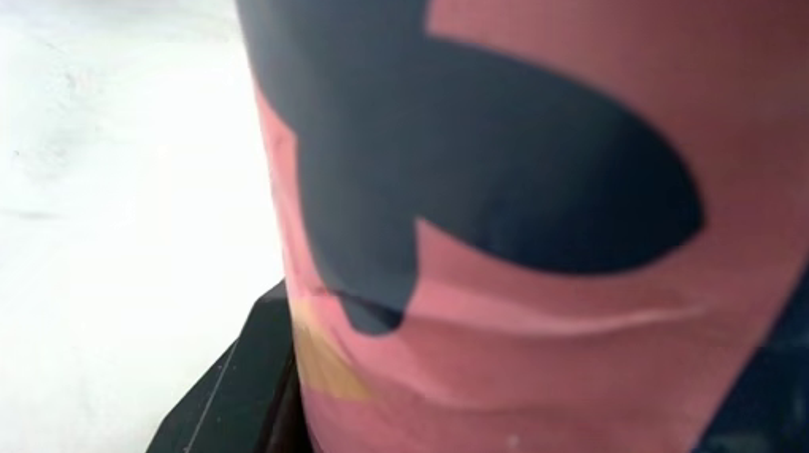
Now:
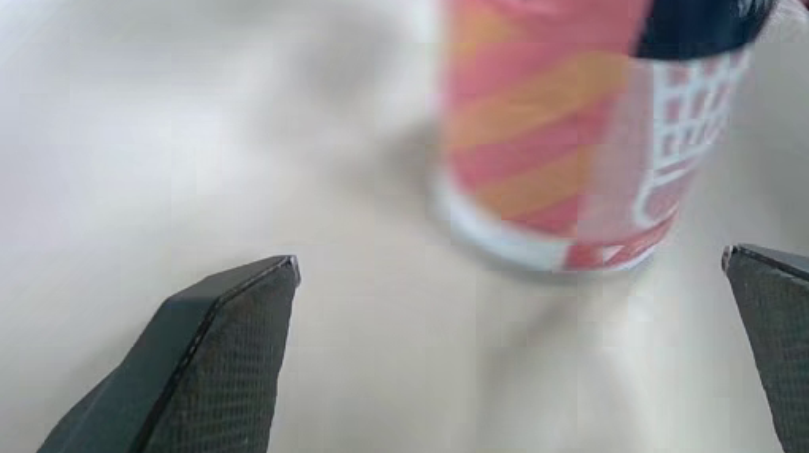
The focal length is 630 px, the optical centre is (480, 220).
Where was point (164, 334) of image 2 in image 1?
on the gripper
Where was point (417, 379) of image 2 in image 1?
out of view
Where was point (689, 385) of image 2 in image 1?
out of view
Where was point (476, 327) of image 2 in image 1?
out of view
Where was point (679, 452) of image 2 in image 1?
out of view
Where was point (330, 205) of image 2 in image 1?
out of view
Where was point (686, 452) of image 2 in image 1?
out of view
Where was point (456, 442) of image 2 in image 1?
out of view
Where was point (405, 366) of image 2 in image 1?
out of view
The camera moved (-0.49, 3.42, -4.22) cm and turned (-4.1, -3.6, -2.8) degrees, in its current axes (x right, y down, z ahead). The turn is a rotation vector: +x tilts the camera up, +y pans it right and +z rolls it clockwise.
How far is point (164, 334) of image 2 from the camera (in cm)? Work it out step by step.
In image 1: it moves with the camera, so can't triangulate
Estimated depth ≈ 6.9 cm
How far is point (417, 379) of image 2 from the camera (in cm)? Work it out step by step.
In image 1: out of view, so can't triangulate
Estimated depth ≈ 10.9 cm
